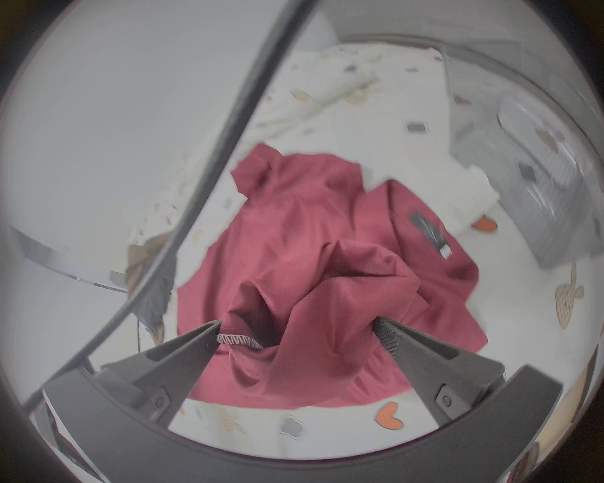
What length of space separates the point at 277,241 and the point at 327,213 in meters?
0.09

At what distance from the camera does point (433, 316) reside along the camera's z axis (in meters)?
0.12

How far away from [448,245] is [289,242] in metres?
0.21

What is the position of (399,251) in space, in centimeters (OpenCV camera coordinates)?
(11.0, 1.1, 16.6)

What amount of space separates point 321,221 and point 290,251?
67 mm

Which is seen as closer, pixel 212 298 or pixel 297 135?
pixel 212 298

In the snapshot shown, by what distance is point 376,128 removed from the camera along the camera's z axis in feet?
0.82

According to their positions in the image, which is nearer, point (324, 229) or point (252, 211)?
point (324, 229)

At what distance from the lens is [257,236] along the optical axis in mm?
304

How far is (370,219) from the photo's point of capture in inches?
7.25

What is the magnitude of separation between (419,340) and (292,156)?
1.066 ft

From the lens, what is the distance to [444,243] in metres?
0.14

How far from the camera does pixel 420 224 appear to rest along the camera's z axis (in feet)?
0.52

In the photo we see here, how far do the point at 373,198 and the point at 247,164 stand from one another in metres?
0.24

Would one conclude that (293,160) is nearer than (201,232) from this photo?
Yes

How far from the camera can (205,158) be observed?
0.48 metres

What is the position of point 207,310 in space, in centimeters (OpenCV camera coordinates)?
(-20.0, 14.6, 30.1)

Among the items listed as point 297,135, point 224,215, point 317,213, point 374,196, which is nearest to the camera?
point 374,196

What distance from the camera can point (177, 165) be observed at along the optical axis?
0.82 m

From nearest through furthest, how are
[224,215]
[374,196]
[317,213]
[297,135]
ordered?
[374,196], [317,213], [297,135], [224,215]

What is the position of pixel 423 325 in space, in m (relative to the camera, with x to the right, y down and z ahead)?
(0.121, 0.083, 0.127)

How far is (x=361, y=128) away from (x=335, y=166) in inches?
4.46

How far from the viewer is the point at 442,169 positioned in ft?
0.57
